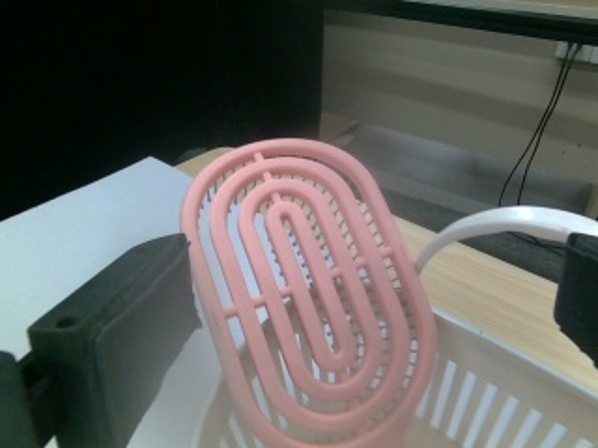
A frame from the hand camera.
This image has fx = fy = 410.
Q1. Which is farther out, point (40, 232) or point (313, 336)?
A: point (313, 336)
B: point (40, 232)
A1. B

Q2. Which is farther out, point (101, 193) or point (546, 348)?
A: point (101, 193)
B: point (546, 348)
A2. A

Q3. Which is farther out, point (533, 221) or point (477, 398)?
A: point (533, 221)
B: point (477, 398)
A3. B

